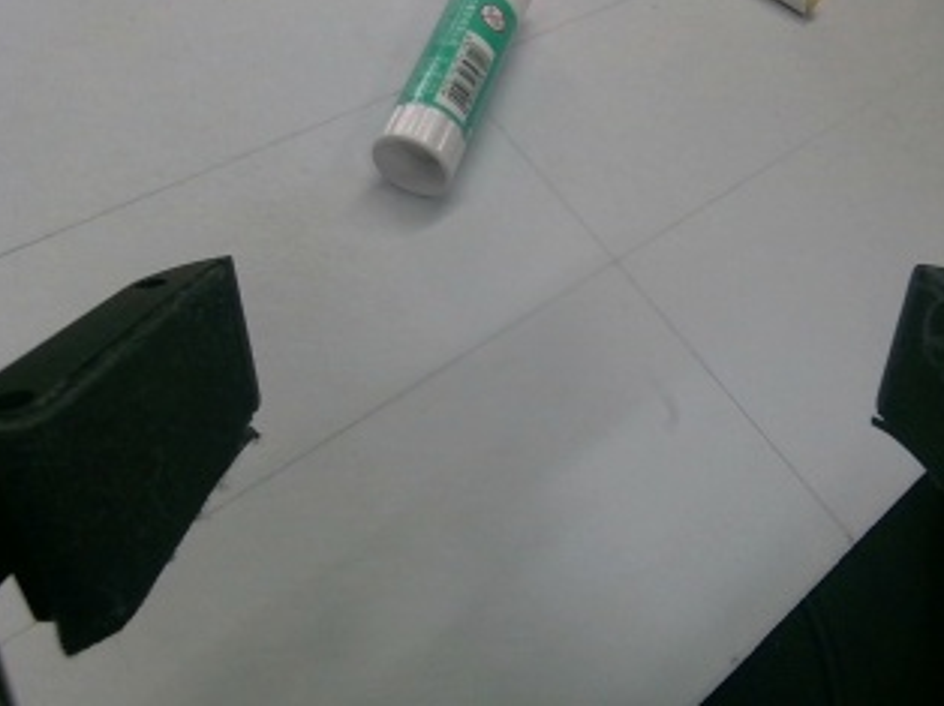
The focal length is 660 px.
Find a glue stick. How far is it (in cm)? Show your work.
Pixel: (419, 148)
Edges: (417, 64), (485, 95)
Size in pixels = √((485 − 417)² + (95 − 64)²) = 75 px
Real size ≈ 2.3 cm
Depth = focal length × real size ÷ size in pixels = 660 × 2.3 ÷ 75 = 20.2 cm
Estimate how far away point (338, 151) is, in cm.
20.8
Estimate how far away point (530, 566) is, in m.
0.166
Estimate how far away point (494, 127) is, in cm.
22.3
